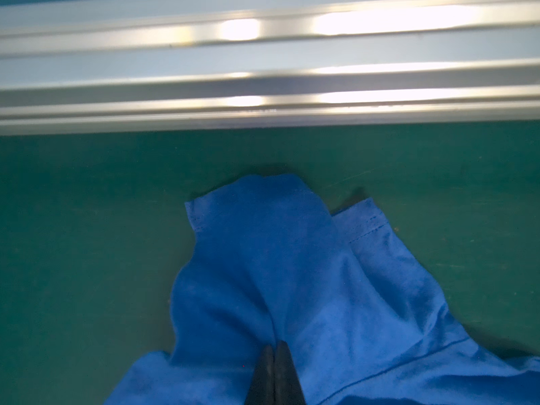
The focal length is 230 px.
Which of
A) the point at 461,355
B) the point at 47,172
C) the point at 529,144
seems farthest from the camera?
the point at 47,172

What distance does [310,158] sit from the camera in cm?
16.1

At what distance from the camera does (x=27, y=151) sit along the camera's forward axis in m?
0.186

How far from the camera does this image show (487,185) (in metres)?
0.146

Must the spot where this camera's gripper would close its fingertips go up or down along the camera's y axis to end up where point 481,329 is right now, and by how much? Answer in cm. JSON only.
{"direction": "down", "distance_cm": 2.0}

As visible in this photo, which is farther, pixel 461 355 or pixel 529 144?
pixel 529 144

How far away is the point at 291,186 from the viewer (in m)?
0.150

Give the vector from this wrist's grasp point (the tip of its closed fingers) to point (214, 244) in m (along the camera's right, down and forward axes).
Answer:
(-0.037, -0.027, 0.053)

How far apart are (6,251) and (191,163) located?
0.509ft

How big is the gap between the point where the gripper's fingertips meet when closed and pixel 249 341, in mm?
33

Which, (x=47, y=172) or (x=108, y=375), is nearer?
(x=108, y=375)

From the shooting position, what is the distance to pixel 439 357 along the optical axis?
12.6 cm

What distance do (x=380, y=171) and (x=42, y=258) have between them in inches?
9.94

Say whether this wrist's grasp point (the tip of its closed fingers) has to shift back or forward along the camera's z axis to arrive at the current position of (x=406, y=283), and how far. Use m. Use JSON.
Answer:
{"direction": "forward", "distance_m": 0.043}

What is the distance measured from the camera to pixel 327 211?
0.144 m

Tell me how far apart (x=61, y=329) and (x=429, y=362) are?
0.792 feet

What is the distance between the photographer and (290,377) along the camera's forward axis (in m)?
0.070

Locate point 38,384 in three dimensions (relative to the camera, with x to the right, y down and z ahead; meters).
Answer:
(-0.160, 0.118, 0.158)

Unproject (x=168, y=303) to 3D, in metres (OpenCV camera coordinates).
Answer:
(-0.070, 0.065, 0.157)

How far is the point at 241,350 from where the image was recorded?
0.387ft

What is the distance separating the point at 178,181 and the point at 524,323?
0.240m

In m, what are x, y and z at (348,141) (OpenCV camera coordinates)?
(0.055, -0.040, 0.159)

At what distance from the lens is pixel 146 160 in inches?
6.82

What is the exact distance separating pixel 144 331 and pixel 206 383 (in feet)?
0.220

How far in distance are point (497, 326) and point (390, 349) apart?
72 millimetres

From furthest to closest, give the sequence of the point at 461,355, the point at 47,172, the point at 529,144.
the point at 47,172 > the point at 529,144 > the point at 461,355
